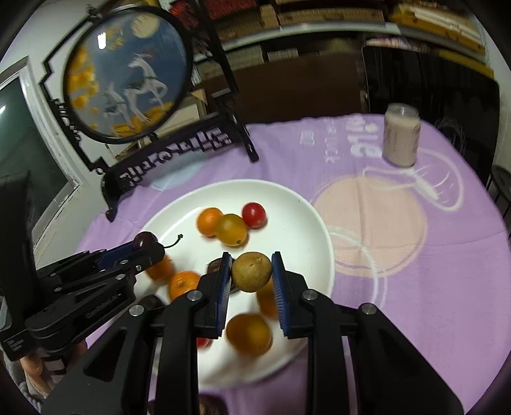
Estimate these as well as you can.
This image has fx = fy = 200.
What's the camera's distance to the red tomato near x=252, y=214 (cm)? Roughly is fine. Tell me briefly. The camera is 23 cm from the red tomato near x=252, y=214.
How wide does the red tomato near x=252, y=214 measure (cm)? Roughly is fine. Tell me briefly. Around 3 cm across.
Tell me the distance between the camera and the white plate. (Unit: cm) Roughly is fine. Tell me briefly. 21 cm from the camera.
